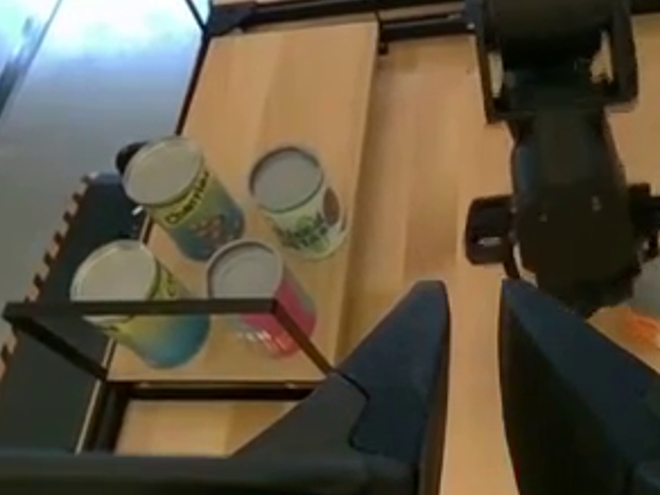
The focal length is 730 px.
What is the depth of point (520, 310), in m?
0.093
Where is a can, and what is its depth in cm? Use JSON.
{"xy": [170, 184], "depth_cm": 59.2}
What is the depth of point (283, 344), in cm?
57.3
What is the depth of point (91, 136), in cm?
209.2
